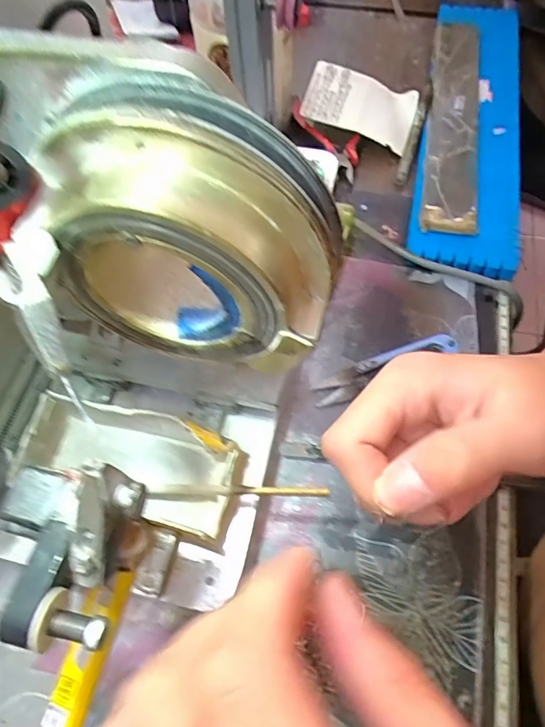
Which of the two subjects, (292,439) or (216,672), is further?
(292,439)

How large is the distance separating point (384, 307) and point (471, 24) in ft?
1.105

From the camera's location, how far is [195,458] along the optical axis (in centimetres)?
28.5

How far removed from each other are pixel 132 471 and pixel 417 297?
9.24 inches

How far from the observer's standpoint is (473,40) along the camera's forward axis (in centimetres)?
46.7

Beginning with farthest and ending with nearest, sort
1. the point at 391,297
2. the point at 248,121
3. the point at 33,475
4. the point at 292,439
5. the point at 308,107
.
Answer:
the point at 308,107 > the point at 391,297 > the point at 292,439 > the point at 33,475 > the point at 248,121

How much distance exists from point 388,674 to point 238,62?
0.331 metres

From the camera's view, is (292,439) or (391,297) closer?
(292,439)

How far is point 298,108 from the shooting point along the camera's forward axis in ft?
1.438

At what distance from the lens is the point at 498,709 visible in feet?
0.811

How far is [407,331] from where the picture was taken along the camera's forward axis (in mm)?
352

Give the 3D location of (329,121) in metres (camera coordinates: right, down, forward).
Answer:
(0.049, -0.209, 0.421)

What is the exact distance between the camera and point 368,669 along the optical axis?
0.393 feet

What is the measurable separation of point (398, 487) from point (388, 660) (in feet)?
0.175

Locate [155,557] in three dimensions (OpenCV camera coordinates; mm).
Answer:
(-61, 101, 255)

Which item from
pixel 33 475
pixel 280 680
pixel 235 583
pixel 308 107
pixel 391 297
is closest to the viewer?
pixel 280 680

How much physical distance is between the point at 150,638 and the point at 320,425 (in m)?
0.156

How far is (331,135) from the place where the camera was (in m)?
0.422

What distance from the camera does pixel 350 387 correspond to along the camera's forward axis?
32.7 centimetres

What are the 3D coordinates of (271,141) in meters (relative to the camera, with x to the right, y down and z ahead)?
(0.000, -0.072, 0.158)

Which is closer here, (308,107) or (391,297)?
(391,297)

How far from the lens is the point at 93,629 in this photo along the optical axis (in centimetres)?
15.5

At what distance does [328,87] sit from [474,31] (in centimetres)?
17.6
